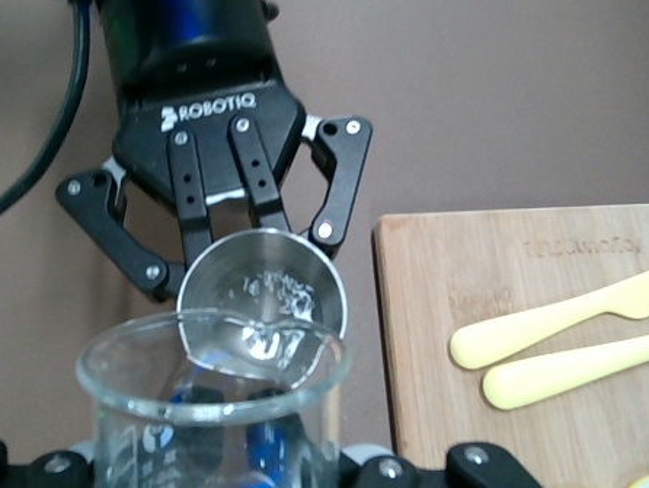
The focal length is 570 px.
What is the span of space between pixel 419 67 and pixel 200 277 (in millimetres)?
278

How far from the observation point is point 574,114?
39.4 cm

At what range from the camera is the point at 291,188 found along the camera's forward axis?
0.362 metres

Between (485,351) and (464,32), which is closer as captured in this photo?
(485,351)

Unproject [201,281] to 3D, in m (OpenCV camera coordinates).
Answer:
(-0.040, 0.012, 0.180)

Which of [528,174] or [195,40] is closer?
[195,40]

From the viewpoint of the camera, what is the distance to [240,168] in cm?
21.4

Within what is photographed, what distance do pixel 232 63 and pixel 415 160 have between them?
0.182 metres

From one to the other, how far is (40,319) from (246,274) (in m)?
0.203

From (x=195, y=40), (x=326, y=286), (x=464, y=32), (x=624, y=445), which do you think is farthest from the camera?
(x=464, y=32)

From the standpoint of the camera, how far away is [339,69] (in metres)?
0.393

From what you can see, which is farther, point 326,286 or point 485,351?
point 485,351

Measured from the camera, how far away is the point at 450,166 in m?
0.374

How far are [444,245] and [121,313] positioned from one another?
0.195 meters

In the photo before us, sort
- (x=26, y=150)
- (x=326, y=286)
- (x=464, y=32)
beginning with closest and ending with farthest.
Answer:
(x=326, y=286), (x=26, y=150), (x=464, y=32)

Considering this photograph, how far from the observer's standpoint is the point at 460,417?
0.307 metres

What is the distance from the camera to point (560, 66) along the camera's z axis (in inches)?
16.00

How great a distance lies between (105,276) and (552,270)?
26.4cm

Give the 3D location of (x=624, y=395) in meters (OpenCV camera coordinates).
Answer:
(0.159, 0.080, 0.317)

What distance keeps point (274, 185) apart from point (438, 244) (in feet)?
0.504

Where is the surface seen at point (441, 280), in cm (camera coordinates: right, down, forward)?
(6.6, 2.0, 33.0)

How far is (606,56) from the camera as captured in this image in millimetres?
412

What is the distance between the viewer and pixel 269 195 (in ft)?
0.684
